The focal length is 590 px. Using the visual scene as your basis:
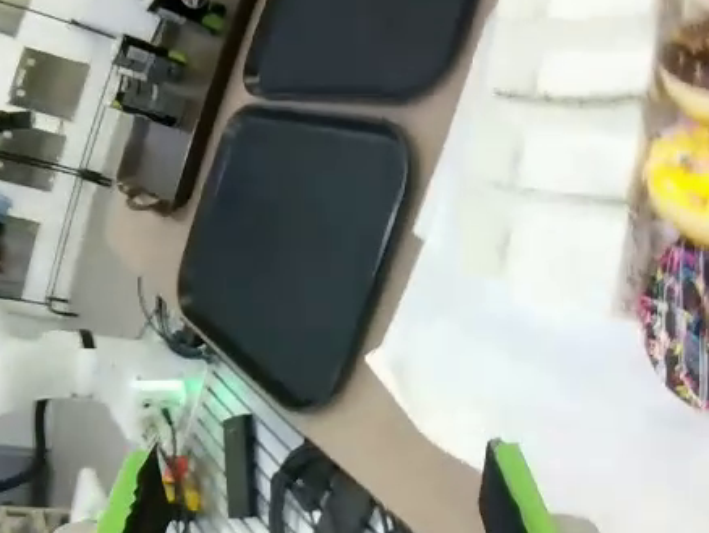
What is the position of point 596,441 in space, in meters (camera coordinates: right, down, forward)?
(0.122, 0.085, 0.269)

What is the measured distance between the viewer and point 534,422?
0.979 ft

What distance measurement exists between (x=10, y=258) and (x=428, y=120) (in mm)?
4211

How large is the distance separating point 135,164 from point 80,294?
12.349ft

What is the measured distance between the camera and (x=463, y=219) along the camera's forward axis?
0.313 metres

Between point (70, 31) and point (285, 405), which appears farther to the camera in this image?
point (70, 31)

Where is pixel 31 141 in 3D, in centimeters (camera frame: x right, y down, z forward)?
(-218.1, -88.2, 355.9)

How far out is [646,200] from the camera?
0.227 meters

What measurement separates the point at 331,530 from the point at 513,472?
1.762 ft

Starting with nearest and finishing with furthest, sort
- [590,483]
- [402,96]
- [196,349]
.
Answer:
[590,483] < [402,96] < [196,349]

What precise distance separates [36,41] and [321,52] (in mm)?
3775

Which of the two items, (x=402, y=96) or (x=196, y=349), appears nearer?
(x=402, y=96)

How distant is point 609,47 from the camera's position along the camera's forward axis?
0.249 m

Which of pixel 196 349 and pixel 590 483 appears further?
pixel 196 349

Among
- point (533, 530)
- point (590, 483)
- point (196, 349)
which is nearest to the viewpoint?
point (533, 530)

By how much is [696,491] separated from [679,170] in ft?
0.473

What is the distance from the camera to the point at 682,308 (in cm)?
21.4

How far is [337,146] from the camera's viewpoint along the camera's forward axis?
1.529ft

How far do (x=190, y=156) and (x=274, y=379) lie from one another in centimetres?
29.7

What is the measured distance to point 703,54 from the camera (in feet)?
0.630

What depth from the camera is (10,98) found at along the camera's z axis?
11.174ft

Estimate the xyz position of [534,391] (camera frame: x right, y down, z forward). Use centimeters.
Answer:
(9.8, 6.6, 30.4)

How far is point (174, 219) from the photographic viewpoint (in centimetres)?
71.6
